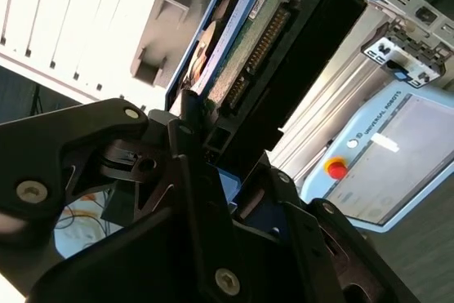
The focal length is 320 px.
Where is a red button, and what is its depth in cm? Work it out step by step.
Location: (333, 169)
Edge pixels: (328, 159), (345, 175)
Apparent size = √((345 − 328)² + (175 − 159)²) = 23 px
True size ≈ 3.7 cm
Depth = focal length × true size ÷ apparent size = 320 × 3.7 ÷ 23 = 51.5 cm
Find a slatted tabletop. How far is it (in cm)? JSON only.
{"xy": [55, 18], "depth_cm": 47.7}
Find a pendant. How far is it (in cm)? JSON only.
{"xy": [388, 158], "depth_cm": 54.3}
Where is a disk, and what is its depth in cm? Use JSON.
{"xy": [246, 51], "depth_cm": 11.9}
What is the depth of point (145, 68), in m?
0.493
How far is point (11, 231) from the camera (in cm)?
6.5
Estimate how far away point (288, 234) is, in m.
0.093
